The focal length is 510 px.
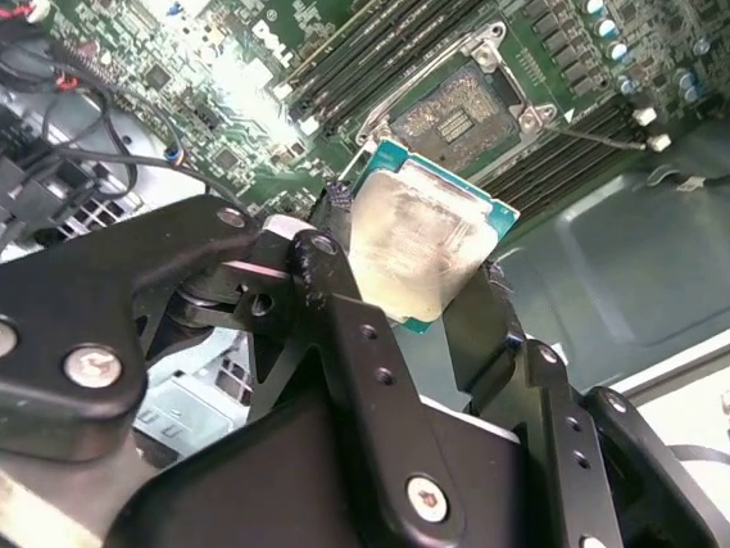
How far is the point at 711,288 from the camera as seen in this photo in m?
0.223

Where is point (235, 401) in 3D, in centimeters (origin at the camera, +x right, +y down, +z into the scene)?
(-8.5, 8.3, 33.3)

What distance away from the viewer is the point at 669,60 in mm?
276

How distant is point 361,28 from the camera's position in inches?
10.61

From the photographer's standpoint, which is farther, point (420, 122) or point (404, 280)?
point (420, 122)

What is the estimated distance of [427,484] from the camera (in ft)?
0.209

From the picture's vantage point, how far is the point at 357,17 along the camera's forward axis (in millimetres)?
266

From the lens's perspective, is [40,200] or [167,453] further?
[167,453]

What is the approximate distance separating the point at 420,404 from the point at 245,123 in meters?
0.266

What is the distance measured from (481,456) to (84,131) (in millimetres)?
307

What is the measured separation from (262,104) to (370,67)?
66 millimetres

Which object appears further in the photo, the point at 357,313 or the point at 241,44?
the point at 241,44

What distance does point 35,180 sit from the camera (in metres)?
0.248

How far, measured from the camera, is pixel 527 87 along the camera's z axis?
28.6 cm

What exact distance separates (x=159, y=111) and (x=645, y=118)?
27.7 cm

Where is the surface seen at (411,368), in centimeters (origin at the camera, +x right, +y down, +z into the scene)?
(3.0, 6.2, 33.0)

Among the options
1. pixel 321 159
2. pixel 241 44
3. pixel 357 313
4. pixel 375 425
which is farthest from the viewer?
pixel 321 159

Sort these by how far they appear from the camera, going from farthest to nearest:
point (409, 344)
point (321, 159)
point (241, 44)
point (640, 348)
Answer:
point (409, 344) → point (321, 159) → point (241, 44) → point (640, 348)

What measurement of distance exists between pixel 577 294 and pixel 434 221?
0.554 feet

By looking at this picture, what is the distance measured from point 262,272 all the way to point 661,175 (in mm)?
273

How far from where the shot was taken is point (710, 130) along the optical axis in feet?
0.938

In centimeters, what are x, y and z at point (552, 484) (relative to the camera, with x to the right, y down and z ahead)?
(2.8, 3.2, 7.6)

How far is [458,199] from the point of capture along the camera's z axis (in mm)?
139
